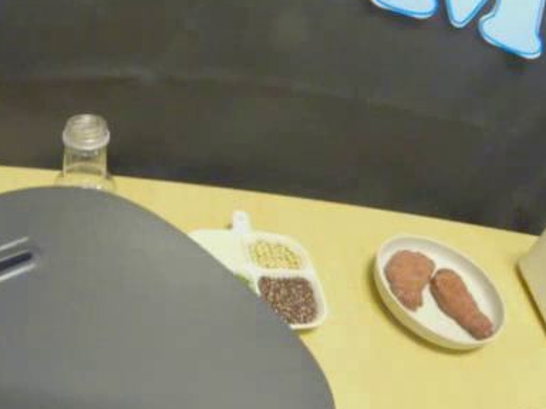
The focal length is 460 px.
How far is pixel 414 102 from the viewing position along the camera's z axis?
0.741 m

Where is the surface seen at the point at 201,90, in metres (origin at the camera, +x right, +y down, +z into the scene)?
(-0.101, -0.196, 0.653)

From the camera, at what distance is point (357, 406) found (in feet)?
1.444

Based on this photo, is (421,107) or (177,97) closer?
(177,97)

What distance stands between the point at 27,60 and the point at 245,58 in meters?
0.316

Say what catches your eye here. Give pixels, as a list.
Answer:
- small clear glass bottle (86, 151)

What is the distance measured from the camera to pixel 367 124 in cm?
74.8

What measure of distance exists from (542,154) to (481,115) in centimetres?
22.6

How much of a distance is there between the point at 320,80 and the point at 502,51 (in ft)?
1.189

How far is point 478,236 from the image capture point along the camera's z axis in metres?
0.864

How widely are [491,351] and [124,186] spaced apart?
62.8 cm

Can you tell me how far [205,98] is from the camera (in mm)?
661

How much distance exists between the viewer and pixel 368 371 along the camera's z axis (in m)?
0.490

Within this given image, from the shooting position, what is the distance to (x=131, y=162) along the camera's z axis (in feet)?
2.290

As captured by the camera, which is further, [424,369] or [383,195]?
[383,195]

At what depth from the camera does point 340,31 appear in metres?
0.642

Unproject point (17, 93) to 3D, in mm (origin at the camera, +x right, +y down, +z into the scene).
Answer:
(-368, -202, 582)

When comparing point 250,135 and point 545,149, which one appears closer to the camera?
point 250,135
